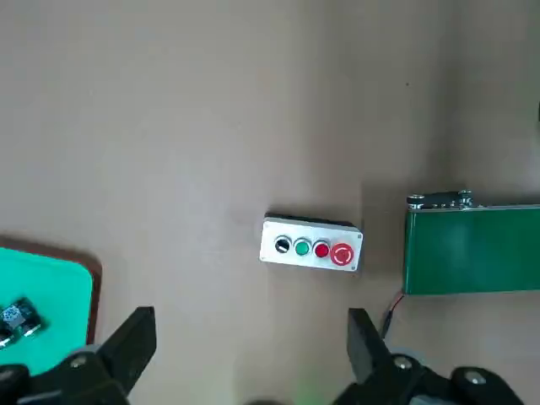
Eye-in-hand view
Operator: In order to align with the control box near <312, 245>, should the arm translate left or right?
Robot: right
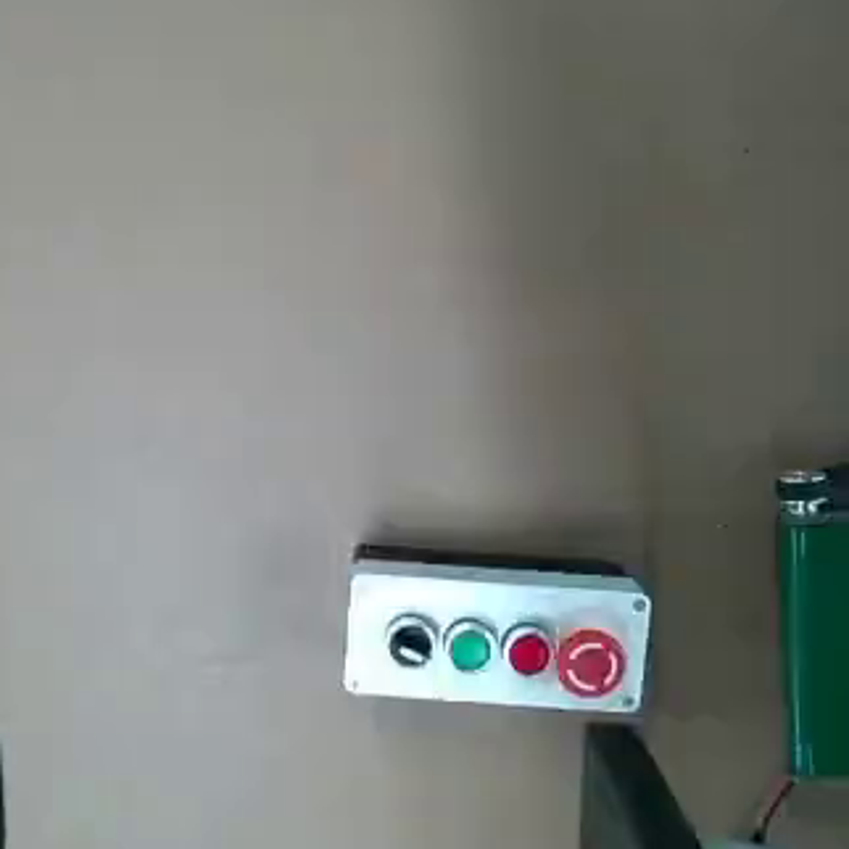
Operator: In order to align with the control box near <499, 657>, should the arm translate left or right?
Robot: right
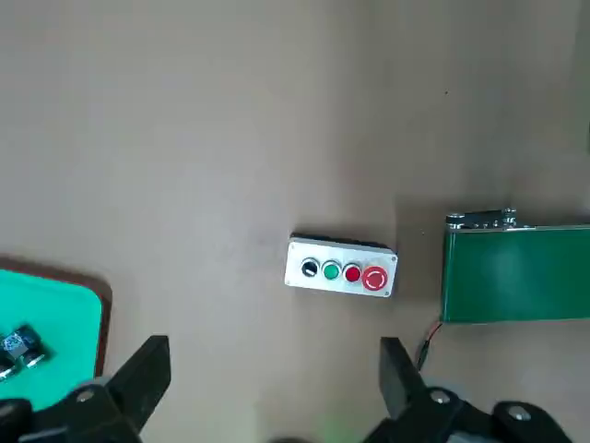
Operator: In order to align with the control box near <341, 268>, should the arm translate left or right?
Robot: right
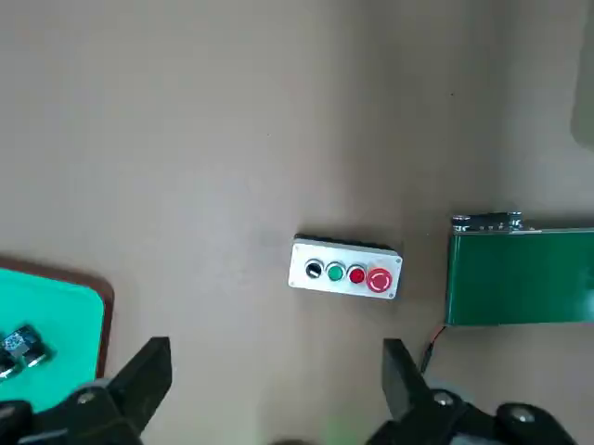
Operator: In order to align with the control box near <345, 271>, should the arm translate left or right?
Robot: right
